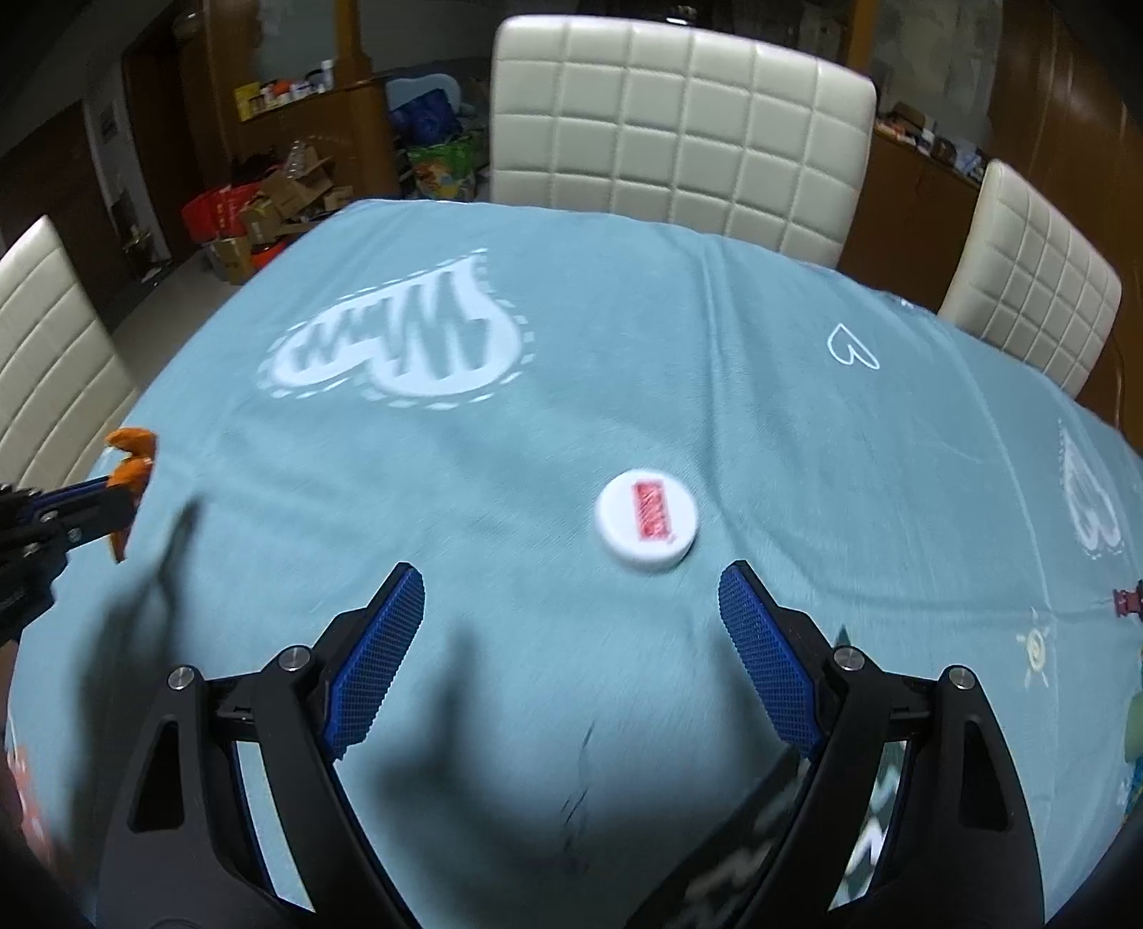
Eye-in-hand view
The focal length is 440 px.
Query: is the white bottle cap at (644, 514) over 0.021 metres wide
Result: yes
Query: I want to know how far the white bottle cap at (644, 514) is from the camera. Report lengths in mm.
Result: 160 millimetres, roughly.
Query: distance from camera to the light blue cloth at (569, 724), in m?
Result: About 0.125 metres from the camera.
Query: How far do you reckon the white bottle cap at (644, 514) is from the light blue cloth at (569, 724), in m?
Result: It's about 0.080 metres.
